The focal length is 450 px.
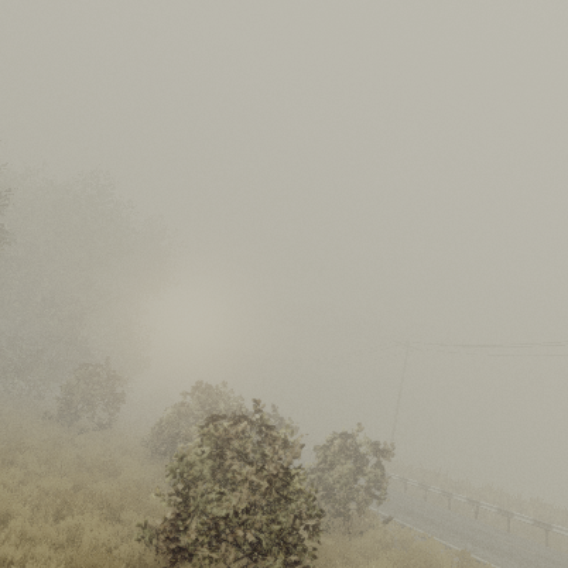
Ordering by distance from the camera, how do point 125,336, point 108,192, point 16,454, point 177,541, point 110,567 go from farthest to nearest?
point 125,336 > point 108,192 > point 16,454 > point 177,541 > point 110,567

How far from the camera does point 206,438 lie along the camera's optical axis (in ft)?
30.2

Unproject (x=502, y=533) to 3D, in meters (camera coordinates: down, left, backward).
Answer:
(10.42, -9.23, -20.46)

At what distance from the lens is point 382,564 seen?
10.1m

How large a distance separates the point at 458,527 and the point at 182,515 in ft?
50.4

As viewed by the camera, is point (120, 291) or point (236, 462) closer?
point (236, 462)

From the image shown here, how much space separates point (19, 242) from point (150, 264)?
1243 cm

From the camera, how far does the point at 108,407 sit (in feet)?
79.7

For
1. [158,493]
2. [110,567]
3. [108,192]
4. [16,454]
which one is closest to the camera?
[110,567]

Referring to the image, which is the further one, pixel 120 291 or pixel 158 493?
pixel 120 291

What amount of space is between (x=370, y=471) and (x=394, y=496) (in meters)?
12.9

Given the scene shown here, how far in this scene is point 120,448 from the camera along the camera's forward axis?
20.2 meters

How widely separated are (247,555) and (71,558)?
260 centimetres

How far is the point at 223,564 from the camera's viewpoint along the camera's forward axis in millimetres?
7660

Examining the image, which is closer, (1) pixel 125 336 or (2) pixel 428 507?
(2) pixel 428 507

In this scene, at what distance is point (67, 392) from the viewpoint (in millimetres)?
22690

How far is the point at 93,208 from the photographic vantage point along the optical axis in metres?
34.3

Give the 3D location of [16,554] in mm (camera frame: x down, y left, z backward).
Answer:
(3876, 3900, -7036)

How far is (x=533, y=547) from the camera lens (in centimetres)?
1822

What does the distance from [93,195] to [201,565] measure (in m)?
30.7

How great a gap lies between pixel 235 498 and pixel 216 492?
0.37 metres
